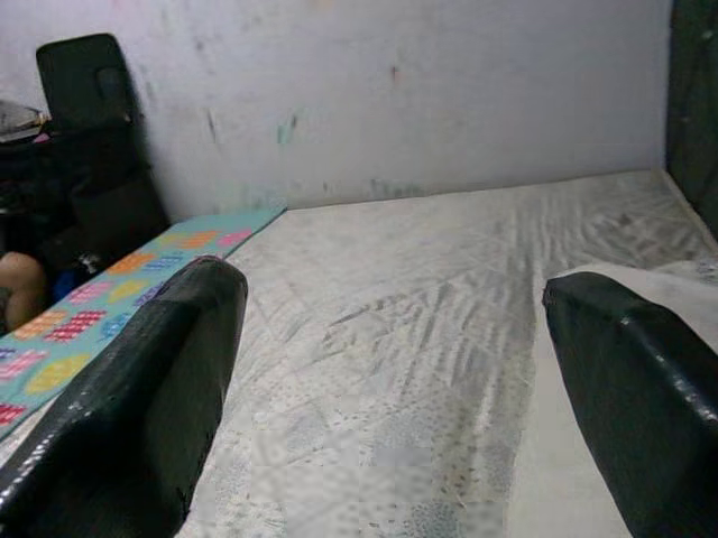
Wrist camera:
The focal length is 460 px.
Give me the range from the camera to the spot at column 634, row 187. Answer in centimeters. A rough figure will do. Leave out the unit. 111
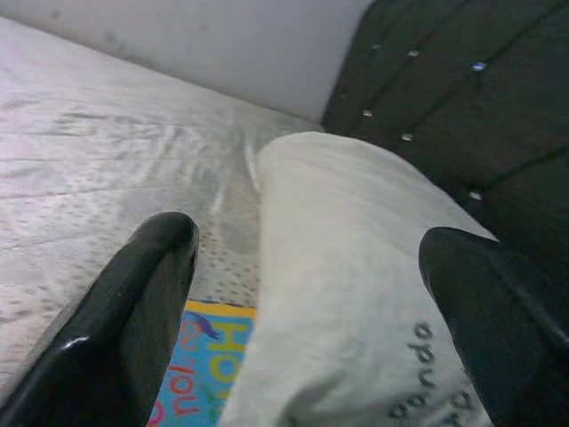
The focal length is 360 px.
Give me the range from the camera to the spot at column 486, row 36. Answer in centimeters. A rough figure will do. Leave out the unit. 67
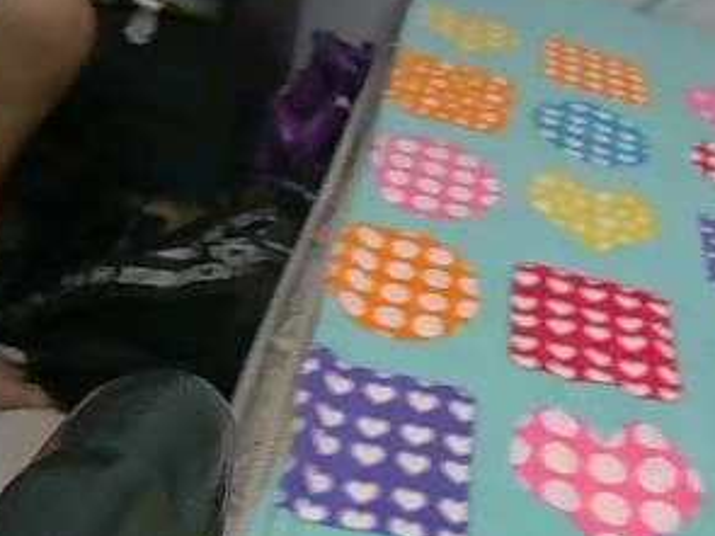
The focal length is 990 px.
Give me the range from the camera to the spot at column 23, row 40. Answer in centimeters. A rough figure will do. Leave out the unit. 87
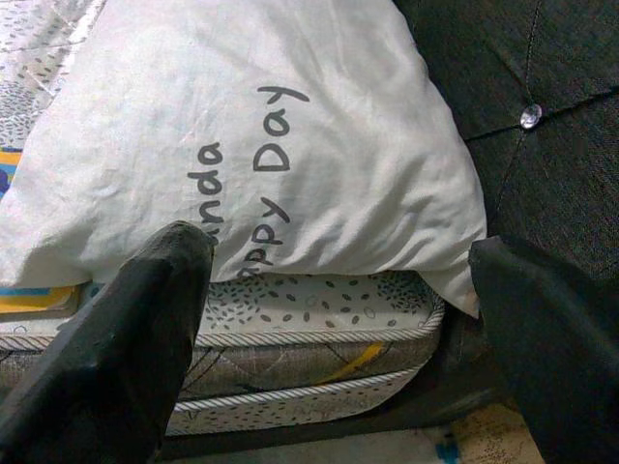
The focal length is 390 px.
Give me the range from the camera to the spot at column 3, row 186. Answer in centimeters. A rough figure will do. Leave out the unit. 34
